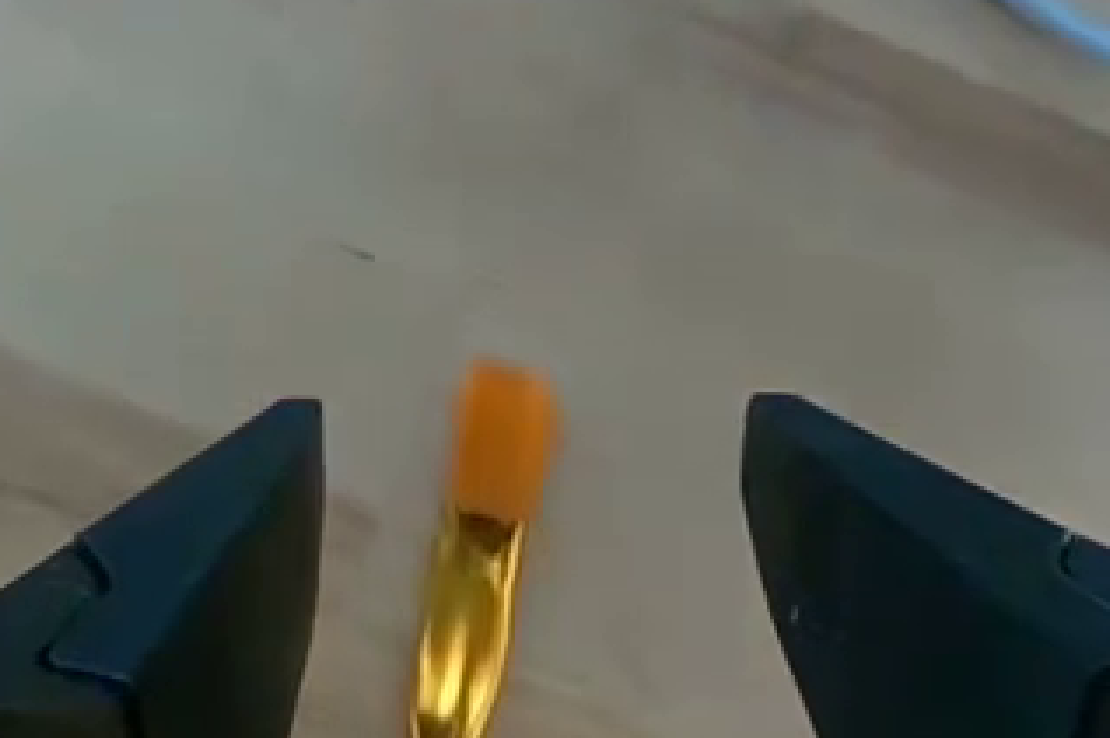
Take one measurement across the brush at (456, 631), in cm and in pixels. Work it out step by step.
Physical size ≈ 1.1 cm
Edges: (423, 626), (509, 640)
Size in pixels = sqrt((509 - 423)^2 + (640 - 626)^2) = 87 px
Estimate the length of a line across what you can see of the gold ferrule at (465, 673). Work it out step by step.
Physical size ≈ 1.0 cm
Edges: (420, 667), (503, 678)
Size in pixels = sqrt((503 - 420)^2 + (678 - 667)^2) = 84 px
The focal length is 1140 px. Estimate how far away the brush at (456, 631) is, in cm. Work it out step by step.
Distance = focal length * physical size / size in pixels = 1140 * 1.1 / 87 = 14.4 cm
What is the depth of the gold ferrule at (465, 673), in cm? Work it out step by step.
Distance = focal length * physical size / size in pixels = 1140 * 1.0 / 84 = 13.6 cm
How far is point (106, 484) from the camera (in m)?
0.14
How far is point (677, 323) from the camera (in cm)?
13.9
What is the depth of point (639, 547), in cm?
14.0
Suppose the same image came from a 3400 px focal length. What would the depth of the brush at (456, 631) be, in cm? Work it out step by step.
Distance = focal length * physical size / size in pixels = 3400 * 1.1 / 87 = 43.0 cm
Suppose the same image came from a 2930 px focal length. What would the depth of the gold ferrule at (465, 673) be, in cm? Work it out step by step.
Distance = focal length * physical size / size in pixels = 2930 * 1.0 / 84 = 34.9 cm
